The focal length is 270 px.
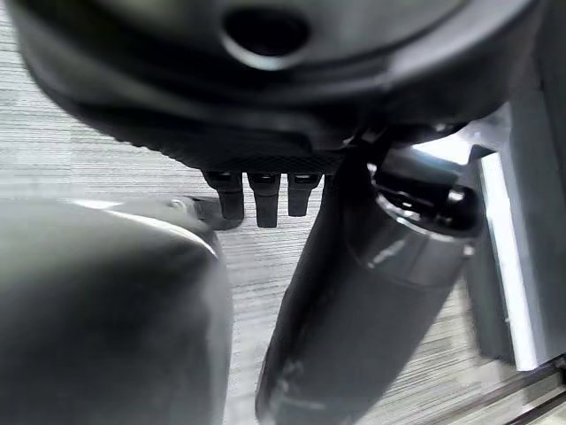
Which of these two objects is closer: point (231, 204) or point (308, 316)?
point (308, 316)

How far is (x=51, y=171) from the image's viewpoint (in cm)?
47.6

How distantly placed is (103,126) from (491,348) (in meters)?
0.845

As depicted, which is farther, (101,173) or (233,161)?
(101,173)

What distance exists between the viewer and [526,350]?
58.3cm

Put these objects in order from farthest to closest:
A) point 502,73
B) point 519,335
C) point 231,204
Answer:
1. point 519,335
2. point 231,204
3. point 502,73

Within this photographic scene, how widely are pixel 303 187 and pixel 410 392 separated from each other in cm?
72.7

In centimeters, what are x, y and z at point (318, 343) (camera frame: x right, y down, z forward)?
(0.6, 3.0, 6.8)

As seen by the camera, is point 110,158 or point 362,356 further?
point 110,158

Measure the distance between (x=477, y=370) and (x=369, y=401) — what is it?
2.880ft

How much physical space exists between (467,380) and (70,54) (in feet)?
3.086

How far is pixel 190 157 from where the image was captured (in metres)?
0.076

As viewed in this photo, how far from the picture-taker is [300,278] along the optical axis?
0.073 meters

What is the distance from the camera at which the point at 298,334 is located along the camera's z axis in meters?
0.071

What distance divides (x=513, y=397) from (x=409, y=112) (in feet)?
3.476

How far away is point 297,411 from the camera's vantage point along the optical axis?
0.080m

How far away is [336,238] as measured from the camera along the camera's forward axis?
2.38 inches

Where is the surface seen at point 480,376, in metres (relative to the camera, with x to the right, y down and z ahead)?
(0.503, 0.411, 0.728)

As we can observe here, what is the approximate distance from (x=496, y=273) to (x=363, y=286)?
2.355 feet

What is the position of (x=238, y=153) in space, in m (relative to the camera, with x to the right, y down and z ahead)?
(-0.015, -0.019, 0.071)

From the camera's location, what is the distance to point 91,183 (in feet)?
1.616

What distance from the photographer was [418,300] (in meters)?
0.057

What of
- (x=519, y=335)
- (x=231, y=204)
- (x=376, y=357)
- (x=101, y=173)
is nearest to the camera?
(x=376, y=357)
